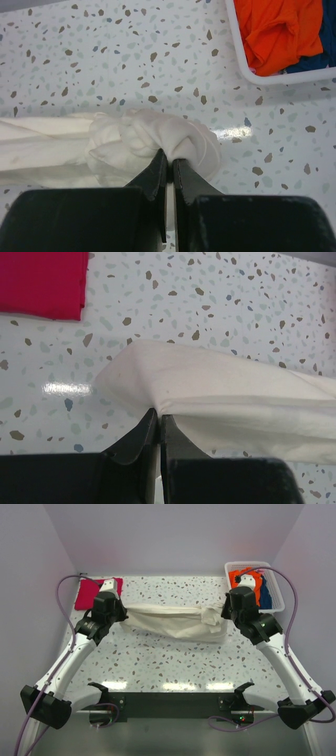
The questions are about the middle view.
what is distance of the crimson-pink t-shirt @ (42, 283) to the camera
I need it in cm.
33.7 cm or so.
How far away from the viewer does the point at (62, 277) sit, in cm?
It's about 34.7 cm away.
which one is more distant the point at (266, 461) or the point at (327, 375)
I think the point at (327, 375).
